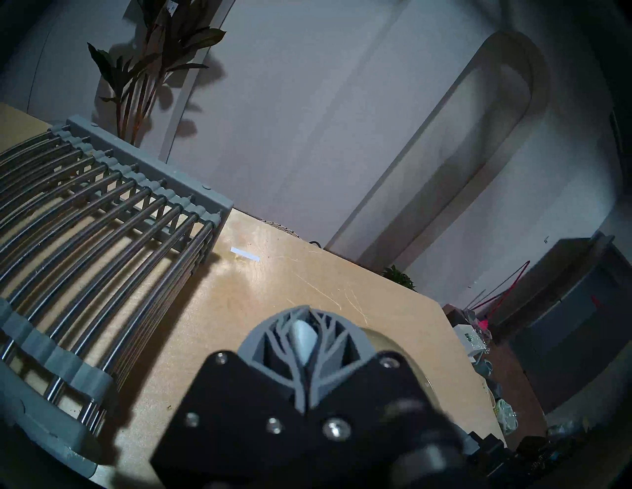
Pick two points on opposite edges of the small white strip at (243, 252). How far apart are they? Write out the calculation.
Physical span ≈ 4.4 cm
Opposite edges: (230, 248), (259, 259)
Span in pixels = sqrt((259 - 230)^2 + (259 - 248)^2) = 31 px
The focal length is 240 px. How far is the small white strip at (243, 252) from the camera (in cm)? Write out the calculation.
Distance = focal length * physical span / span in pixels = 240 * 4.4 / 31 = 34.1 cm
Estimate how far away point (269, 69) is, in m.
1.312
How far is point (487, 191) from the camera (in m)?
1.706
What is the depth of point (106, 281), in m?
0.133
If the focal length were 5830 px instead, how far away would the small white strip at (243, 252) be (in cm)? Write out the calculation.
Distance = focal length * physical span / span in pixels = 5830 * 4.4 / 31 = 827.5 cm
